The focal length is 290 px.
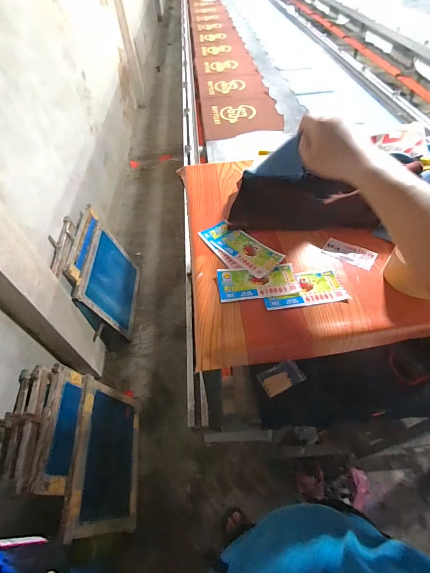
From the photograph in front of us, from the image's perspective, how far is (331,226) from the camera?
0.535 metres

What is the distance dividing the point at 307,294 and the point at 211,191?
0.325 metres

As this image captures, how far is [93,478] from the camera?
1.188 metres

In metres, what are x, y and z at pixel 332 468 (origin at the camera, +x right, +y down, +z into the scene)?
(0.532, 0.825, 1.313)

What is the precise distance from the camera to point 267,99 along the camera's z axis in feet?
6.547

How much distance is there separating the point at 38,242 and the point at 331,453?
169.1 centimetres

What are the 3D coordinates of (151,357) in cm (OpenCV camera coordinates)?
(-37.6, 41.7, 170.6)

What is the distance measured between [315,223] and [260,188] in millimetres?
123

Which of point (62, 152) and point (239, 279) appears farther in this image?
point (62, 152)

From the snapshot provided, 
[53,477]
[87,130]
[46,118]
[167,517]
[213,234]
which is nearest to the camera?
[213,234]

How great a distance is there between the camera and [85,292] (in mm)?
1510

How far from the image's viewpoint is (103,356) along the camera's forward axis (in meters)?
1.700

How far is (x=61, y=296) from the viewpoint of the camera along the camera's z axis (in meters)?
1.329

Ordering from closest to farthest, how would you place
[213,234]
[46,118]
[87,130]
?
[213,234]
[46,118]
[87,130]

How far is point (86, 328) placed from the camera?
154.2 centimetres

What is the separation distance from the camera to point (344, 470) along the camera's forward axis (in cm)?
132.1

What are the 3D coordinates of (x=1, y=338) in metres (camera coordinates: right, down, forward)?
(-0.784, 0.190, 1.062)

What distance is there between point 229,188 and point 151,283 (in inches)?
64.16

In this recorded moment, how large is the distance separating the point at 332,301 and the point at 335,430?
47.13 inches

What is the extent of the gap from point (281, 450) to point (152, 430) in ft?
2.224

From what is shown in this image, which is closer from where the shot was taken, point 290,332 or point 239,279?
point 290,332

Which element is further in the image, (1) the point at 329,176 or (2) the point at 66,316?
(2) the point at 66,316

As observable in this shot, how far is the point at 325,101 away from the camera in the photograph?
2099 mm
